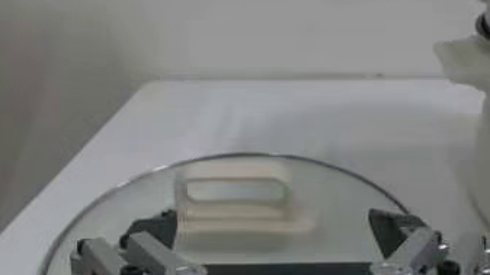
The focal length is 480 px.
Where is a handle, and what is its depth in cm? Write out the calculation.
Location: (473, 67)
Opposite edges: (458, 83), (488, 51)
Size in pixels = √((488 - 458)² + (83 - 51)²) = 44 px
Actual size ≈ 3.0 cm
Distance = focal length · actual size / size in pixels = 480 · 3.0 / 44 = 32.7 cm
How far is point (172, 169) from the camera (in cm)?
48.6
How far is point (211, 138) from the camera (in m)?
0.551
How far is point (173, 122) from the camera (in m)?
0.603
